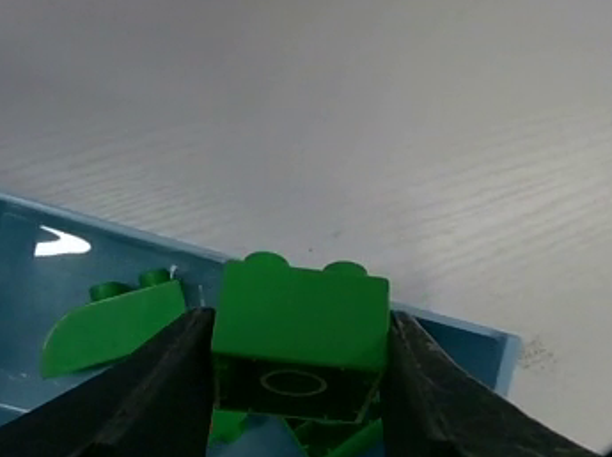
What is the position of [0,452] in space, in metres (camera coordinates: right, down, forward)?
(-0.032, 0.024, 0.073)

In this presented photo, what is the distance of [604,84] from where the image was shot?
0.284m

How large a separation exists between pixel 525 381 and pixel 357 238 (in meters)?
0.088

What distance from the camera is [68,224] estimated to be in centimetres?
23.3

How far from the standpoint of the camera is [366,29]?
0.271 metres

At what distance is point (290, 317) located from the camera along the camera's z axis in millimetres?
125

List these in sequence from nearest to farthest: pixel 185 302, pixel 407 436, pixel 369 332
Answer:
pixel 407 436, pixel 369 332, pixel 185 302

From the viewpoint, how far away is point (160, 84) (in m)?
0.258

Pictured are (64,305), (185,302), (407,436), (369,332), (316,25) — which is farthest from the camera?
(316,25)

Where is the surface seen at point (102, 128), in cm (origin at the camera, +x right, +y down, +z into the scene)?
(-7.4, -3.6, 25.3)

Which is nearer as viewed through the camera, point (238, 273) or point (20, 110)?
point (238, 273)

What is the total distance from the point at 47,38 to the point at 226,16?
6.5 centimetres

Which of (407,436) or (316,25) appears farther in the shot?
(316,25)

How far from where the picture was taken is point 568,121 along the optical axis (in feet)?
0.919

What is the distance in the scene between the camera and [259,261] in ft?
0.428

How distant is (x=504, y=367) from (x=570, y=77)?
14.5 centimetres

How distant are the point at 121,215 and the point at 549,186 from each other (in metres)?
0.166

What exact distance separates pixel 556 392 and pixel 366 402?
163 mm

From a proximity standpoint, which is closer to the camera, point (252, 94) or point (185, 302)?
point (185, 302)

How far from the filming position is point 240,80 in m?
0.262

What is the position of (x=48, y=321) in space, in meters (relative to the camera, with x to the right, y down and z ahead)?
(-0.090, 0.033, 0.242)

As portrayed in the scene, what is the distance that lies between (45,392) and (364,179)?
13.8 centimetres

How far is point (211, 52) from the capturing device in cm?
26.1
